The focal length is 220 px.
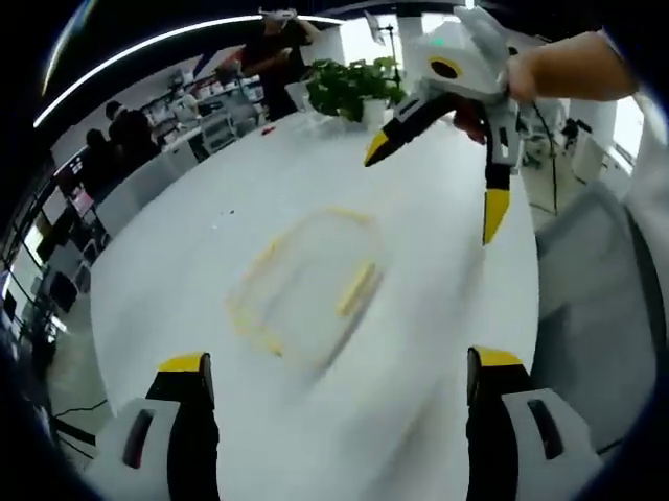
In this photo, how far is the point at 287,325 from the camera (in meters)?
0.257

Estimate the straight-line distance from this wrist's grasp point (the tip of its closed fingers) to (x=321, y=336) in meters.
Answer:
0.129

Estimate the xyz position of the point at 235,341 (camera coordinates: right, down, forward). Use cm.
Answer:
(-13.4, 11.8, 24.7)

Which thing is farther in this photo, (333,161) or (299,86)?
(299,86)

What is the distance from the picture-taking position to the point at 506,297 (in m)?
0.230

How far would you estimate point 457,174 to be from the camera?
1.441 ft

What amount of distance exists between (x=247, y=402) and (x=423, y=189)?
0.457 m

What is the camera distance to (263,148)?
0.731 m

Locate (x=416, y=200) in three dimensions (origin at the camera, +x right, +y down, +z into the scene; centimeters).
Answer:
(14.3, -9.3, 38.7)

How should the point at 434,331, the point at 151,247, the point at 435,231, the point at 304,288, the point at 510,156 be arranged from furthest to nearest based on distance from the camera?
the point at 151,247 → the point at 435,231 → the point at 304,288 → the point at 434,331 → the point at 510,156

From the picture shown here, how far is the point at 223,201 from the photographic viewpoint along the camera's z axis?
498 millimetres

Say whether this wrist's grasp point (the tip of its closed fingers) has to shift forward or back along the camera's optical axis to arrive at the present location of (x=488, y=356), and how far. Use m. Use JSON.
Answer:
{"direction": "back", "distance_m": 0.043}

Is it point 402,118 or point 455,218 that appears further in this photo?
point 455,218

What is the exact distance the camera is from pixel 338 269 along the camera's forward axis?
30.6 centimetres

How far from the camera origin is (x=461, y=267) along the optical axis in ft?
0.906

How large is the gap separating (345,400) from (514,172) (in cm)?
26.8

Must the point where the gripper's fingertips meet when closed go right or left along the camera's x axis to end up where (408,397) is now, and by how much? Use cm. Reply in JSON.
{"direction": "right", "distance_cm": 7.2}

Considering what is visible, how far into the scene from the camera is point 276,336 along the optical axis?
0.248 meters

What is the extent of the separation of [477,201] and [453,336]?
0.282 m

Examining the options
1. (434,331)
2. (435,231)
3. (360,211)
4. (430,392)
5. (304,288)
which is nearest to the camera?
(430,392)

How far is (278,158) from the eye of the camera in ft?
2.062

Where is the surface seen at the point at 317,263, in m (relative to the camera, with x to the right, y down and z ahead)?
(-0.032, 0.018, 0.318)

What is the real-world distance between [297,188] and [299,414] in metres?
0.431

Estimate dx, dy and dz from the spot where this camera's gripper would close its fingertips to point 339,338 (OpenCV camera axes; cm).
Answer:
(0.2, 4.9, 11.3)

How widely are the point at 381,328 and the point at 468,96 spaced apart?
0.260 meters

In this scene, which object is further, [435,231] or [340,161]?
[340,161]

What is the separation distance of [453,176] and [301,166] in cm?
38.2
